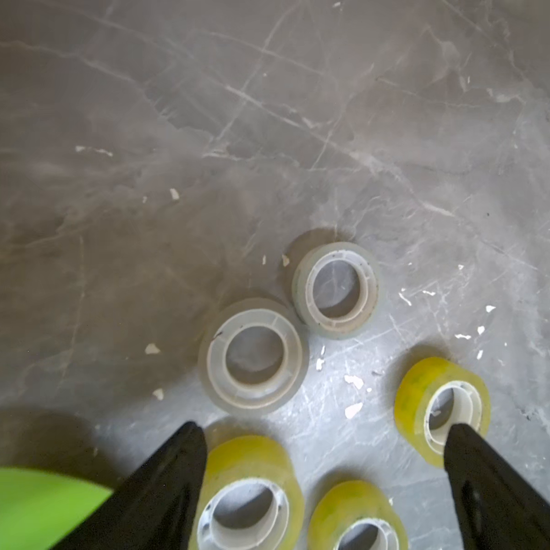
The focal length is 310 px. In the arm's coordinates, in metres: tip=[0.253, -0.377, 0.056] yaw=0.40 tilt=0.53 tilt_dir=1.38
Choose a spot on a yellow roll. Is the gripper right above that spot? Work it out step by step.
Yellow roll: at (433, 376)
Going straight down, the gripper lands at: (288, 382)
Offset right in the picture ≈ 0.072 m
Offset up in the picture ≈ -0.003 m
Picture right, in the arm's axes = (cos(yaw), sin(yaw)) = (cos(0.40), sin(0.40)) = (0.921, 0.389)
Picture up, in the arm's axes = (-sin(yaw), cos(yaw)) = (-0.389, 0.921)
Move = offset right × picture right + offset up × picture up = 0.072 × (0.921, 0.389) + (-0.003) × (-0.389, 0.921) = (0.067, 0.025) m
Goal = tip + move = (0.253, -0.377) + (0.067, 0.025) = (0.320, -0.352) m
Length of the move = √(0.067² + 0.025²) = 0.072 m
Lined up (within 0.02 m)? 0.072 ≥ 0.02, so no
